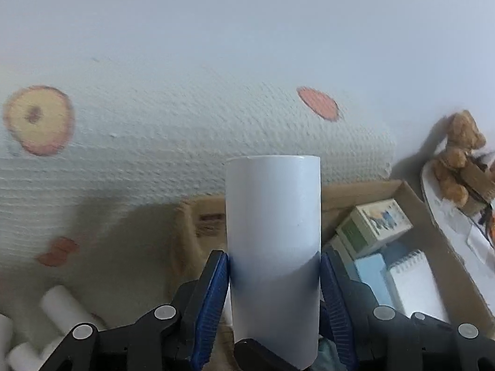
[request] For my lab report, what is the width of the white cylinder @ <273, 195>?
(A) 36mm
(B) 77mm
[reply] A
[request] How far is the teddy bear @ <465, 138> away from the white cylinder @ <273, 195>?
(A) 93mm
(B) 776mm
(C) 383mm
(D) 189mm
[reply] B
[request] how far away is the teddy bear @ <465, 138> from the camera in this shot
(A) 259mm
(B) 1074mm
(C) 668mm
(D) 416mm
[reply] C
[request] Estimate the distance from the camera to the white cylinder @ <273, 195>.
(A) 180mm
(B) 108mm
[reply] B
